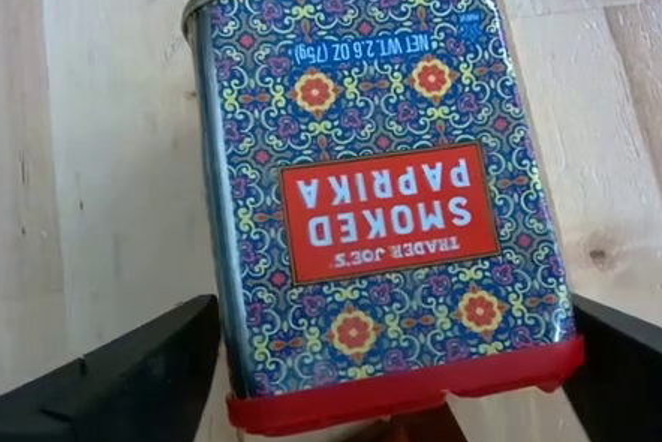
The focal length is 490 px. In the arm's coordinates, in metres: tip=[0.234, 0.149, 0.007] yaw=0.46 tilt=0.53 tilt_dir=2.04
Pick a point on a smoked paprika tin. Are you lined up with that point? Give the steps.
Smoked paprika tin: pixel (396, 298)
Going straight down, the gripper lands at: (395, 319)
Offset right in the picture ~ -0.003 m
Offset up in the picture ~ 0.003 m
Picture right, in the arm's axes = (cos(yaw), sin(yaw)) = (cos(0.46), sin(0.46)) = (0.896, 0.444)
Picture up, in the arm's axes = (-sin(yaw), cos(yaw)) = (-0.444, 0.896)
Move = offset right * picture right + offset up * picture up = -0.003 * (0.896, 0.444) + 0.003 * (-0.444, 0.896) = (-0.004, 0.001) m
Target = tip + move = (0.234, 0.149) + (-0.004, 0.001) = (0.230, 0.150) m
Length of the move = sqrt((-0.004)**2 + 0.001**2) = 0.004 m
Lined up (within 0.02 m)? 0.004 < 0.02, so yes
